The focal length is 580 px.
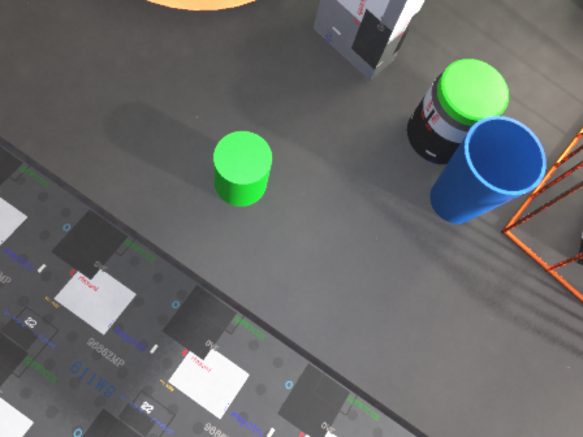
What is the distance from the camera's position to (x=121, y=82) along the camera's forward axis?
0.56 m

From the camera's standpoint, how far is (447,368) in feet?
1.69

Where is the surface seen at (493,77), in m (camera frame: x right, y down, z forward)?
(0.179, -0.125, 0.493)

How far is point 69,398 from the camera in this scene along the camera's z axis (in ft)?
3.71

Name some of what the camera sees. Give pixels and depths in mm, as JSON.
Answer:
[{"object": "cup", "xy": [496, 163], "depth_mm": 516}, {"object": "cylinder", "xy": [241, 168], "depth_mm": 484}]

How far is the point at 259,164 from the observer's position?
0.49m

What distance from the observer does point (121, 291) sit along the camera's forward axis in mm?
1197

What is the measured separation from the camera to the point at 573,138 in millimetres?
596

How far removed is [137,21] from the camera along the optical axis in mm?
580

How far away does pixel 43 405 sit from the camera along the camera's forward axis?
112.4 cm

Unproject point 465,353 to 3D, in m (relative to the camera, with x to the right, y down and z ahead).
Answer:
(0.155, 0.118, 0.520)
